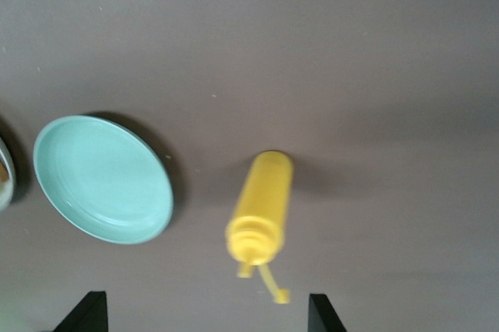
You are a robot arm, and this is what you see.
Question: Does the yellow squeeze bottle lie within 5 cm of the gripper's fingertips in a direct line? (Y/N)
Answer: N.

Question: Is the mint-green plate @ (101, 176) to the left or right of the yellow squeeze bottle in the image?
Answer: Left.

Question: With respect to the yellow squeeze bottle, does the mint-green plate @ (101, 176) appear down or up in the frame?
Answer: Up.

Question: The mint-green plate @ (101, 176) is fixed. To meet it, should the yellow squeeze bottle go farther from the camera or closer to the camera? Reply with one of those two words.
Answer: Farther.

